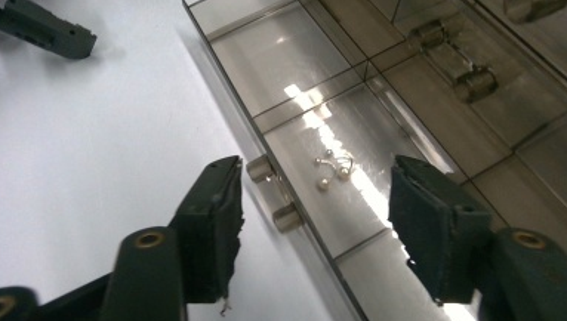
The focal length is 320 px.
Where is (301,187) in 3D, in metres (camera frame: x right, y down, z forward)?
(0.008, 0.013, 0.152)

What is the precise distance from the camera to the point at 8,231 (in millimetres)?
156

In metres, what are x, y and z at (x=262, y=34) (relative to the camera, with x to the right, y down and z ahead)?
(-0.012, -0.075, 0.192)

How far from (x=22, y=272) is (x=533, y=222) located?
0.230m

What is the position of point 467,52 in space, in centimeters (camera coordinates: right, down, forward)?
(6.2, -3.7, 10.8)

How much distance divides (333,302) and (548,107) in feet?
0.334

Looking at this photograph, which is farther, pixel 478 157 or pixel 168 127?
pixel 168 127

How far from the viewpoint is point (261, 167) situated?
137mm

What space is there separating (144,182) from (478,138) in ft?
0.544

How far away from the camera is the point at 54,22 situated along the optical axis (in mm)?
172

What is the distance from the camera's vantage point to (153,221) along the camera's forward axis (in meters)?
0.152

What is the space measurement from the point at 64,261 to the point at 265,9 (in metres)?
0.174

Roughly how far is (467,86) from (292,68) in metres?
0.099

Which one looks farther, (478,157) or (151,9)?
(151,9)

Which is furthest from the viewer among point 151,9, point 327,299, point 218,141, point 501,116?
point 151,9

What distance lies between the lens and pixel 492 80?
0.103m

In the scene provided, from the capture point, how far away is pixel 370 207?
145mm

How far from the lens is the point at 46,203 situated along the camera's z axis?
16.1 cm

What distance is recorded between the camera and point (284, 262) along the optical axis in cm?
14.0

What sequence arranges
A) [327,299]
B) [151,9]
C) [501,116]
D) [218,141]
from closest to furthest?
[501,116] < [327,299] < [218,141] < [151,9]

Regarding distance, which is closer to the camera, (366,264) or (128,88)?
(366,264)

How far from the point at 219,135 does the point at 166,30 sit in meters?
0.085

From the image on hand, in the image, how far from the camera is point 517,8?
0.249ft
